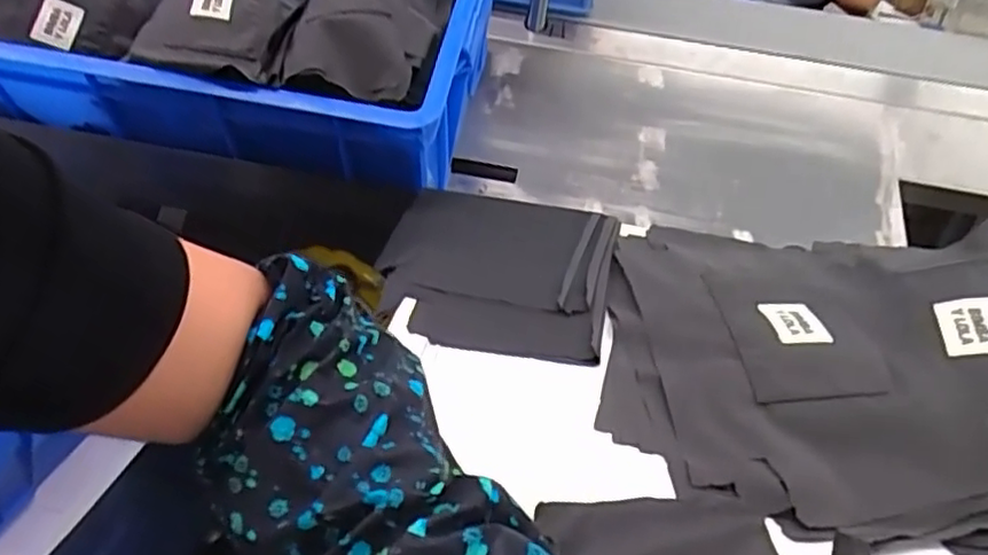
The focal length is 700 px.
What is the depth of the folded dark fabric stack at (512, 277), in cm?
56.3
